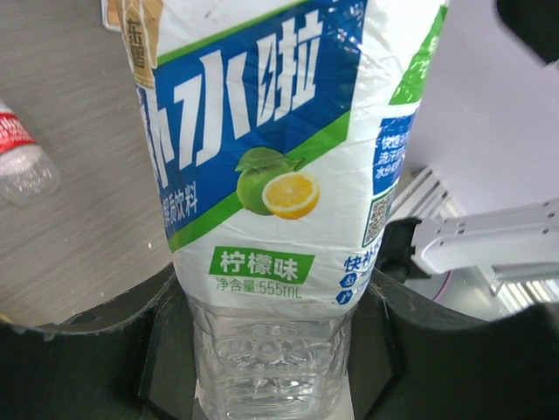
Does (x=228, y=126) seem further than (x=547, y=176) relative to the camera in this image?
No

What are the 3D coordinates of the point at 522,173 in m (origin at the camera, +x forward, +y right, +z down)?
(0.637, 0.455, -0.072)

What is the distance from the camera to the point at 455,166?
2.369 feet

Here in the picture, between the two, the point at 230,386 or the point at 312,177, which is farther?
the point at 230,386

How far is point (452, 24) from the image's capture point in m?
0.580

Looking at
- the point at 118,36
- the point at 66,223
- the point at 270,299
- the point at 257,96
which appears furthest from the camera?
the point at 118,36

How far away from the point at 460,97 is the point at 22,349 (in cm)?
73.7

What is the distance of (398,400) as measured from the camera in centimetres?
7.3

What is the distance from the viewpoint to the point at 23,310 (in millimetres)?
372

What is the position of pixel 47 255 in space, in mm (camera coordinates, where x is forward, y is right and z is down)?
(397, -272, 50)

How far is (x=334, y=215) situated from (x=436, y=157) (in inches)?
29.68

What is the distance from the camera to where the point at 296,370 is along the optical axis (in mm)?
103

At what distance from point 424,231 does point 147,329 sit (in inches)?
16.89

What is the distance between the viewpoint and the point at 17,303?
37.2cm

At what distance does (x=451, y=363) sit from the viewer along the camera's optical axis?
2.05 inches

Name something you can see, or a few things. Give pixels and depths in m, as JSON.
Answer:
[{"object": "blue-white label", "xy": [262, 140], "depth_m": 0.065}, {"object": "red-label bottle", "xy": [22, 156], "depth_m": 0.363}]

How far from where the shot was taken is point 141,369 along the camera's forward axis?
7.2 cm

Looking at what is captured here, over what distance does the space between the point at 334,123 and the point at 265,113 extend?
13mm
